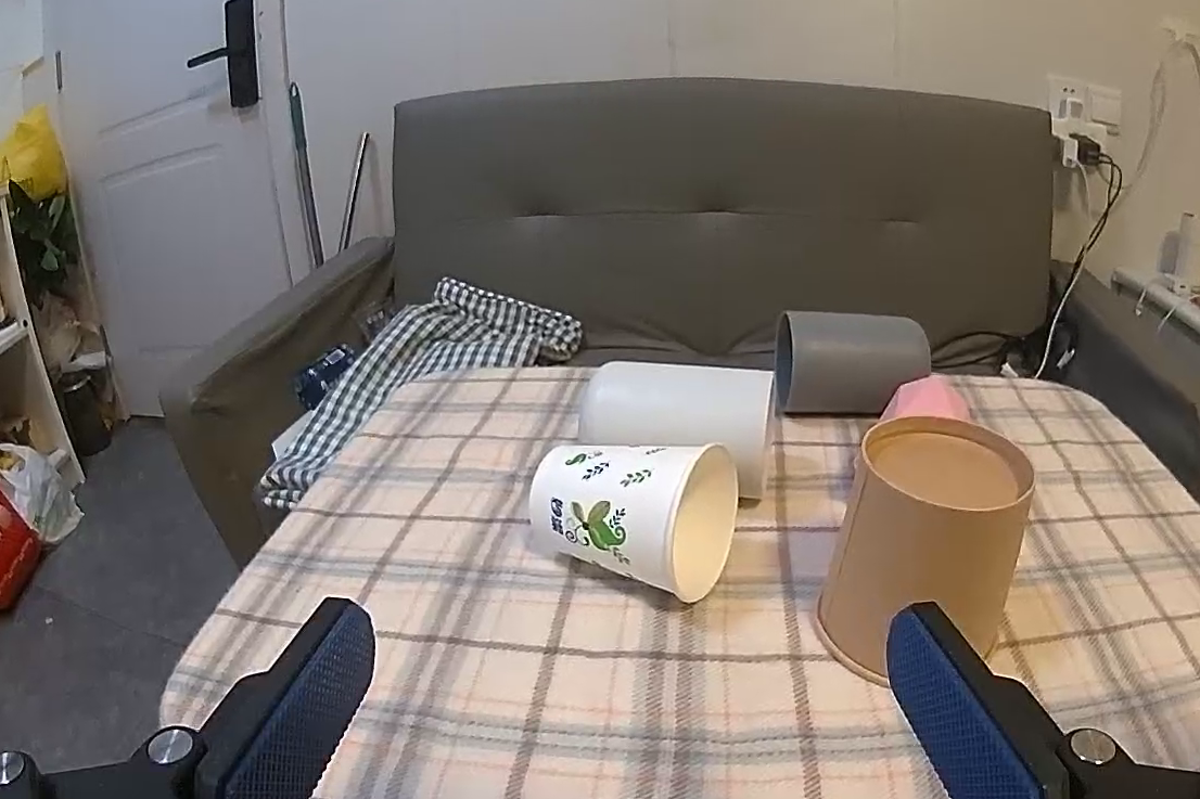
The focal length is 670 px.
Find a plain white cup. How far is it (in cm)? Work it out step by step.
Pixel: (676, 417)
Opposite edges: (580, 414), (772, 436)
Size in pixels = sqrt((772 - 580)^2 + (436 - 414)^2) = 193 px
Actual size: about 10.2 cm
Depth = focal length * actual size / size in pixels = 670 * 10.2 / 193 = 35.4 cm
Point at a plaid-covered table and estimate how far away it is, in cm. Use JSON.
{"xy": [653, 720], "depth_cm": 23.9}
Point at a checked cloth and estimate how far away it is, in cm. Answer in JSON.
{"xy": [435, 352], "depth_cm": 94.7}
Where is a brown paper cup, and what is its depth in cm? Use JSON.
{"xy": [926, 540], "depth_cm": 21.7}
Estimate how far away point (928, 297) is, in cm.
100.0
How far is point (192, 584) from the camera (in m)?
1.025
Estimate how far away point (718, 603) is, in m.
0.297
